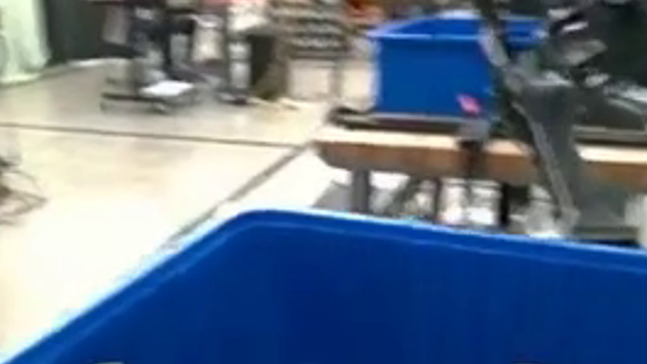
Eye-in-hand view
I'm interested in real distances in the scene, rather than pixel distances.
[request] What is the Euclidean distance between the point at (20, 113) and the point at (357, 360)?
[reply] Roughly 5.80 m
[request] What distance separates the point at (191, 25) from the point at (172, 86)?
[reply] Roughly 0.57 m
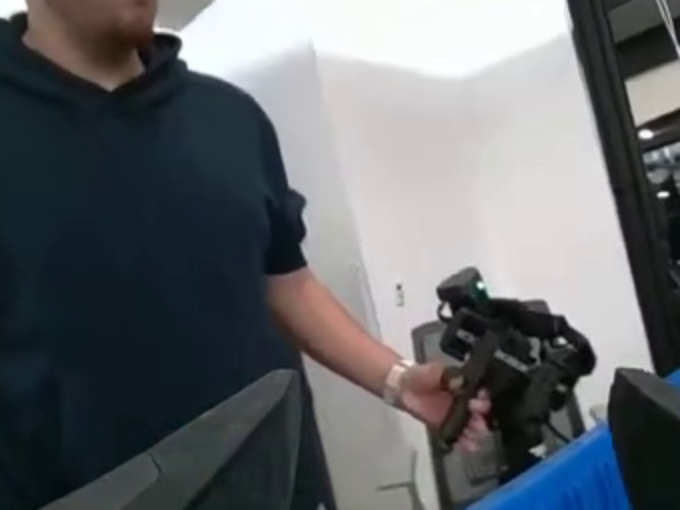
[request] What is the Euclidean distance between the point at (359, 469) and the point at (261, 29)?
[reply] Roughly 2.35 m
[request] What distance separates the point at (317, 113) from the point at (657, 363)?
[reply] Roughly 2.80 m
